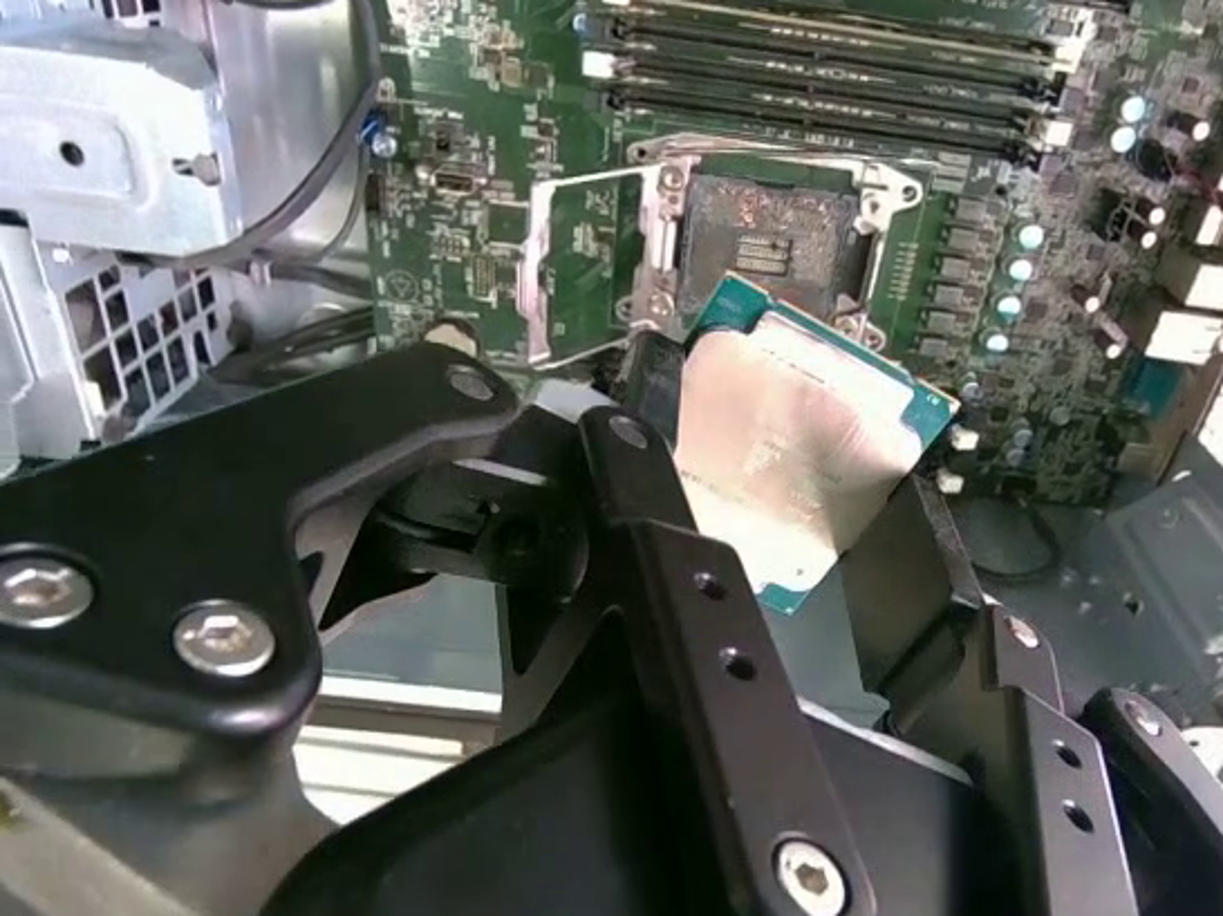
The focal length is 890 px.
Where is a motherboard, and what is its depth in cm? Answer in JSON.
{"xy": [937, 160], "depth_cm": 30.3}
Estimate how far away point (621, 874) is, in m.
0.064
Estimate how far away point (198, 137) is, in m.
0.225
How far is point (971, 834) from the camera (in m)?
0.083
